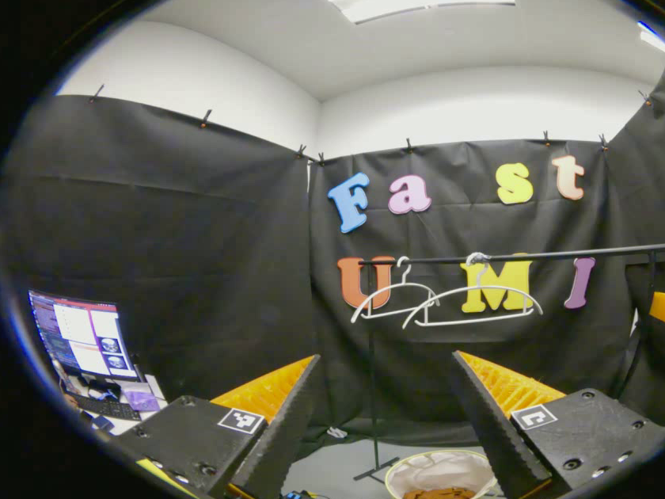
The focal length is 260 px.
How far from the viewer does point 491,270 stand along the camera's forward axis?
2.935 feet

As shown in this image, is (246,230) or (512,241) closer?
(512,241)

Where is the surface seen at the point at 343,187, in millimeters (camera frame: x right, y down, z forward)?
(50, -367, 1306)

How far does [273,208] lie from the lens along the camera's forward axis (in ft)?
4.005

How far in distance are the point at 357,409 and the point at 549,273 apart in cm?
129.5

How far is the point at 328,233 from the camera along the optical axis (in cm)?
131.2

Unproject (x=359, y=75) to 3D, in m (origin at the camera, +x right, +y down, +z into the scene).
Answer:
(0.123, -1.750, 1.779)

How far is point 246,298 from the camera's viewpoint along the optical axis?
105.0 centimetres

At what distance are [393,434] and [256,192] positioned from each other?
165.0 cm

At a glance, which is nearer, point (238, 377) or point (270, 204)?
point (238, 377)

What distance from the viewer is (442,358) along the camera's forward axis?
3.168ft

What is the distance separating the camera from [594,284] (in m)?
0.630

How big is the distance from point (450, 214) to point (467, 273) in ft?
1.011

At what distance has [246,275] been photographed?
1.069 meters

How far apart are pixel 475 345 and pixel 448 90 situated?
1.957m

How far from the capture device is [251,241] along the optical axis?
3.640 feet

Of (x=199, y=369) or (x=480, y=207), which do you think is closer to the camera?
(x=199, y=369)

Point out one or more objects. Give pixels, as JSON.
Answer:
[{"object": "brown-orange garment", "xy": [440, 497]}, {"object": "black rail", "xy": [554, 255]}, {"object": "laundry hamper", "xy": [400, 497]}, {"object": "lit monitor", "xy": [79, 334]}]
